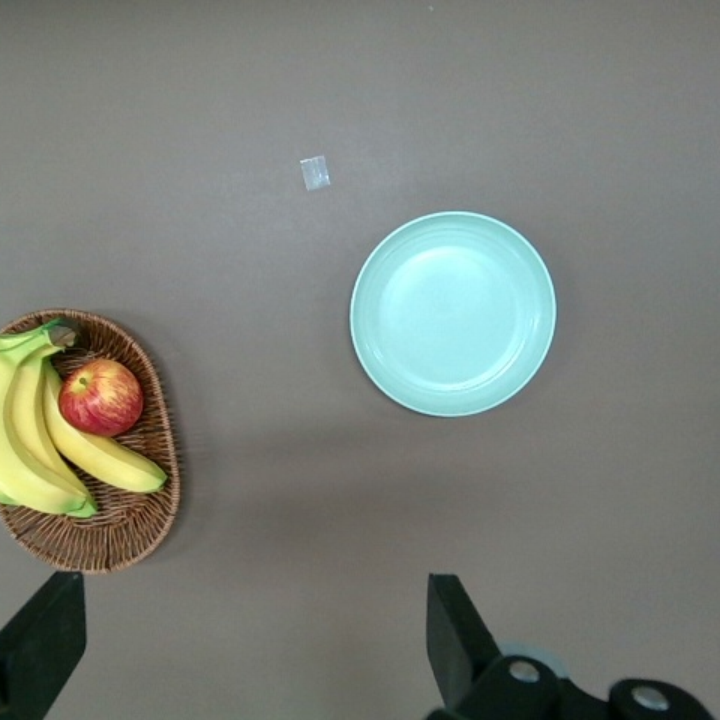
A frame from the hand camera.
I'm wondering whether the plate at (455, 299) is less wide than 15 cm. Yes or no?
No.
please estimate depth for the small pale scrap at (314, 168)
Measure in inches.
Roughly 22.4 in.
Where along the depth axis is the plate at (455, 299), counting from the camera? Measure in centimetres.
Roughly 57.4 cm.
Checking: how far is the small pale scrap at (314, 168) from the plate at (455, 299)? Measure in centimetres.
Roughly 18.9 cm.
